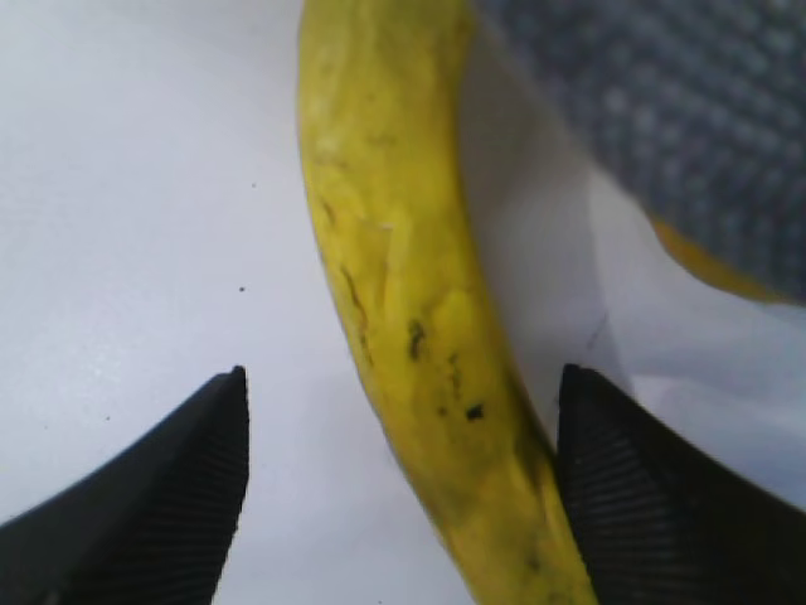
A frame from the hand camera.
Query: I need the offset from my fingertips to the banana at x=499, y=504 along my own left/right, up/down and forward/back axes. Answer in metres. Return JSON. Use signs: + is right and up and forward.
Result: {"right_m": 0.017, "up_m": -0.009, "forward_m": -0.016}
